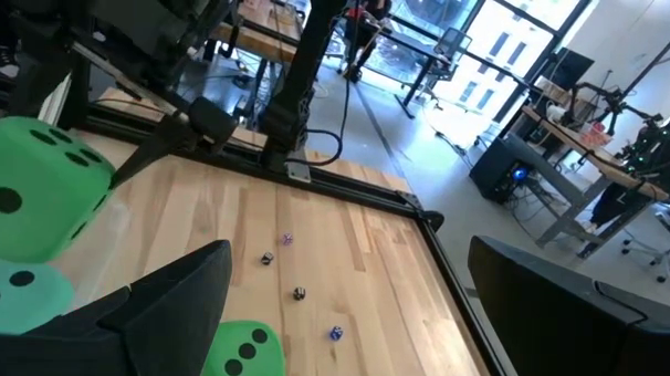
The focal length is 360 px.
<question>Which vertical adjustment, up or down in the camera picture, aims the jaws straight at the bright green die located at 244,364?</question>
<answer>Down.</answer>
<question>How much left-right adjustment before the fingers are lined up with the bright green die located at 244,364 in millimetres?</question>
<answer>87 millimeters to the left.</answer>
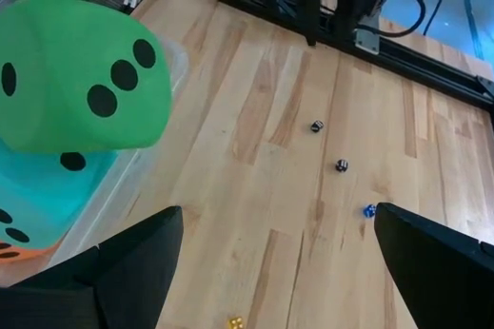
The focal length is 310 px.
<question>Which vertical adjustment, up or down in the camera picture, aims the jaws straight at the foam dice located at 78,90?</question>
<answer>Up.</answer>
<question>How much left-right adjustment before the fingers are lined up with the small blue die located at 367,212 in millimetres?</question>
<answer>147 millimeters to the right.</answer>
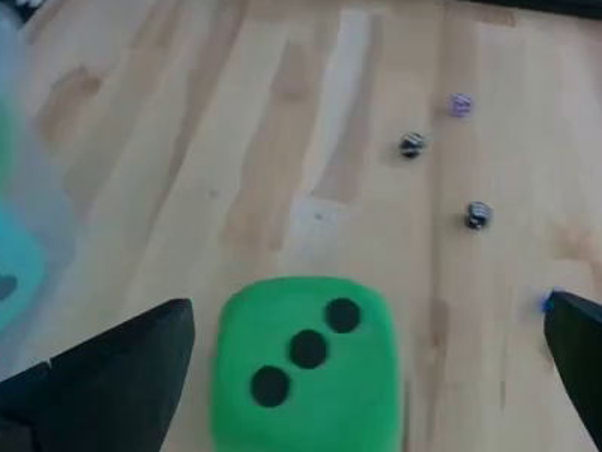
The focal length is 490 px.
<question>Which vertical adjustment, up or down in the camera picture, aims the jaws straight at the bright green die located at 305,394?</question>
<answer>Down.</answer>
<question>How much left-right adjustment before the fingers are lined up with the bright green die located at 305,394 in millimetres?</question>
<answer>22 millimeters to the left.</answer>
